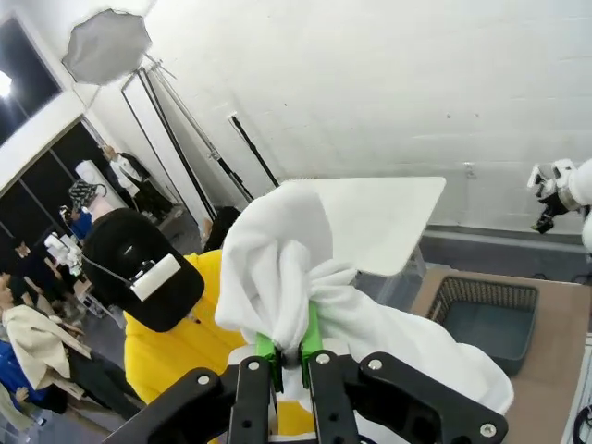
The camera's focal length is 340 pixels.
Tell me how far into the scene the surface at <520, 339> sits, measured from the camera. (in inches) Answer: about 30 in
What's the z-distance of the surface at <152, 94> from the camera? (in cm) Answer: about 292 cm
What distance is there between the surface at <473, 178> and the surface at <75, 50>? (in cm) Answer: about 224 cm
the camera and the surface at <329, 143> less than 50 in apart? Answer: no
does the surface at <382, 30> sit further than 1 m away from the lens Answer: yes
